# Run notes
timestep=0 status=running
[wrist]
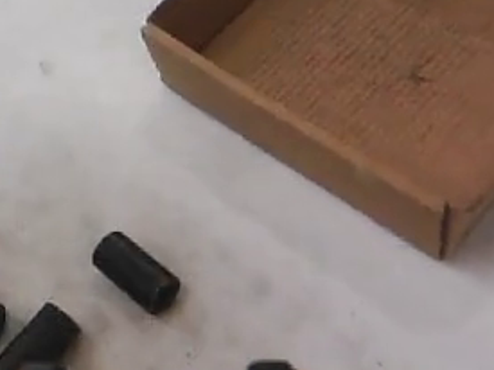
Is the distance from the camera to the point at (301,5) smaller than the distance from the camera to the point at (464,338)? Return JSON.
{"value": false}

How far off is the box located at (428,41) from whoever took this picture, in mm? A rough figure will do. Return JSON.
{"value_mm": 395}

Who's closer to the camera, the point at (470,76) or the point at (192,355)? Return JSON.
{"value": "point at (192,355)"}

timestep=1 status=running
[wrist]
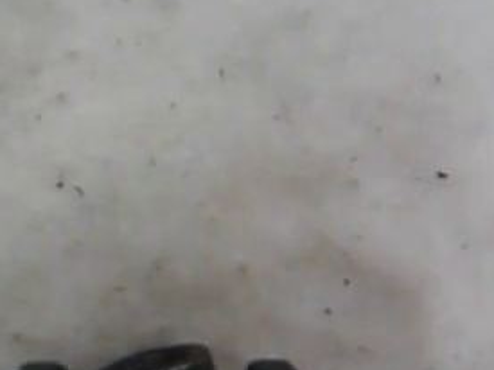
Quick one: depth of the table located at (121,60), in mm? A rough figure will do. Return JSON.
{"value_mm": 129}

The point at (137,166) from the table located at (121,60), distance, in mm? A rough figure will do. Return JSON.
{"value_mm": 16}

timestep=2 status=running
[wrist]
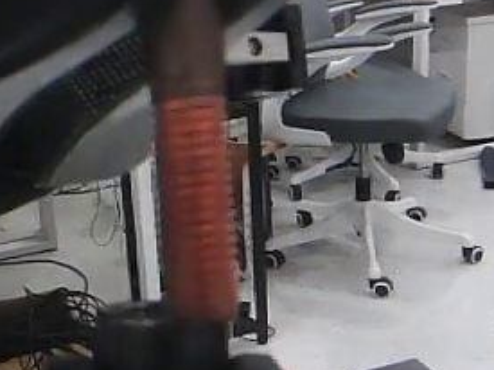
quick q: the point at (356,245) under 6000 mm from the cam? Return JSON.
{"value": true}

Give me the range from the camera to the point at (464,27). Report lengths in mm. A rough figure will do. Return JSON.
{"value_mm": 3608}

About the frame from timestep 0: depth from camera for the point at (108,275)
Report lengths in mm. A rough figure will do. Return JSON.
{"value_mm": 344}

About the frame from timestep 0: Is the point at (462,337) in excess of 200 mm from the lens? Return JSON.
{"value": true}

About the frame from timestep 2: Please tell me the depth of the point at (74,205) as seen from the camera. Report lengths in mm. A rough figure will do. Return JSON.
{"value_mm": 3399}

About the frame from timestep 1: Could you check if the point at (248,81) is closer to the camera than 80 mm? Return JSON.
{"value": false}

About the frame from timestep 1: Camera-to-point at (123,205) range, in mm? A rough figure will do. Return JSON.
{"value_mm": 128}

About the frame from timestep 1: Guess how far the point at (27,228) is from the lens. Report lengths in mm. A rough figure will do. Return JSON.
{"value_mm": 126}

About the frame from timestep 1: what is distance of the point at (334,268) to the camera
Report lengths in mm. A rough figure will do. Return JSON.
{"value_mm": 135}

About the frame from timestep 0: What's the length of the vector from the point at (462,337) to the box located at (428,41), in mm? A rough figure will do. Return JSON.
{"value_mm": 137}

